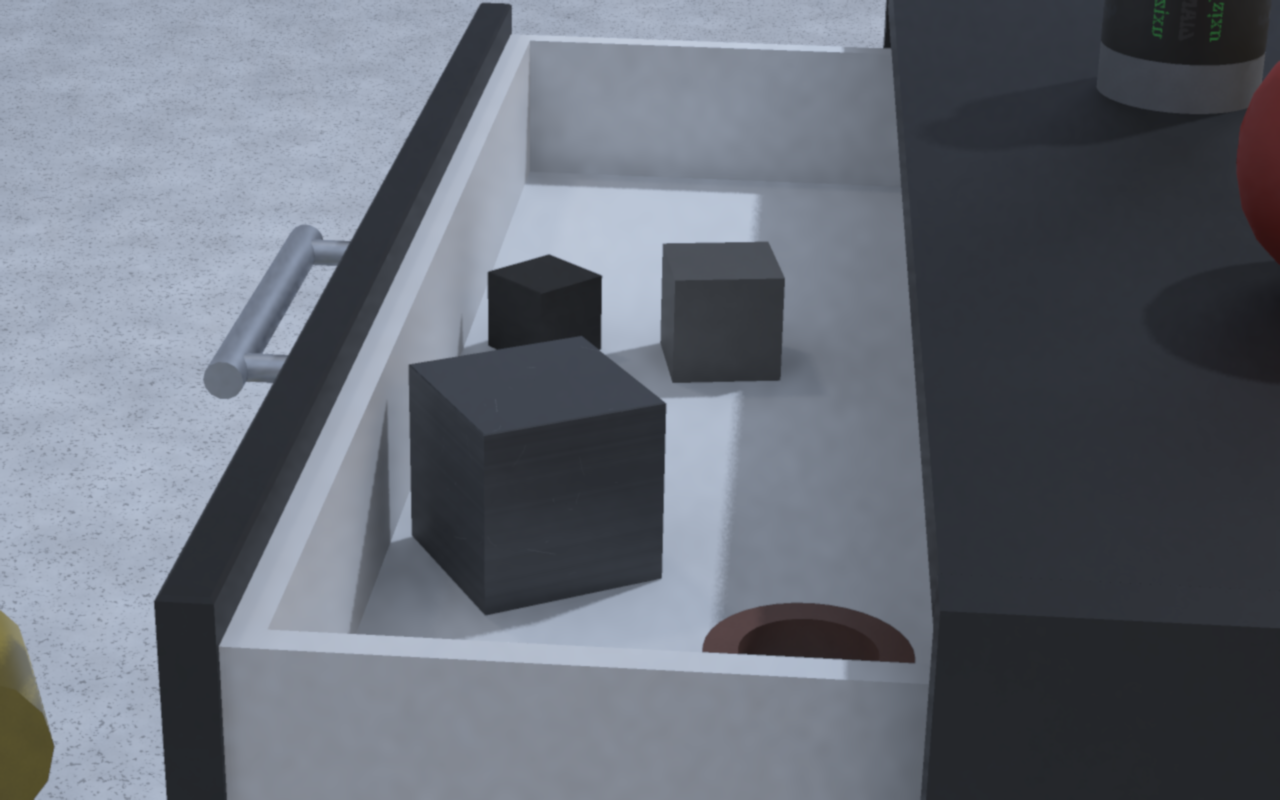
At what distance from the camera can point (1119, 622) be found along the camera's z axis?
0.45 m

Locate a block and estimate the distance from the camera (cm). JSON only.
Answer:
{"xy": [536, 473], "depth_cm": 60.7}

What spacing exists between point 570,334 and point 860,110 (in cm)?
20.8

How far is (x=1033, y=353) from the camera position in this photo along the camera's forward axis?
57.0cm

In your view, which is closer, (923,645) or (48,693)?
(923,645)

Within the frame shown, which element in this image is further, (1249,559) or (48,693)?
(48,693)

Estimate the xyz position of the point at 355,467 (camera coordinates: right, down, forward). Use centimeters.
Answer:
(-6.8, 1.6, 59.4)

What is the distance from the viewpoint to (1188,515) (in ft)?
1.61

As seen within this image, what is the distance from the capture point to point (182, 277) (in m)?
1.82

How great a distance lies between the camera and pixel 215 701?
49.6cm

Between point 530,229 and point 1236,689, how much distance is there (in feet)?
1.54

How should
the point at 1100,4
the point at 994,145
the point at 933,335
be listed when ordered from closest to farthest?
the point at 933,335
the point at 994,145
the point at 1100,4

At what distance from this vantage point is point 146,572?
4.561 feet

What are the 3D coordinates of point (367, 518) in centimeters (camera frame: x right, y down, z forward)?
(-6.7, 2.9, 61.4)

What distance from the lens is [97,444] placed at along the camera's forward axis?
1.55 m

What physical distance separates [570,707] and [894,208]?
17.79 inches

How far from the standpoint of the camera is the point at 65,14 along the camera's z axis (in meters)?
2.52

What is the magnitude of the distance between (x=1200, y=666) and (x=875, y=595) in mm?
182
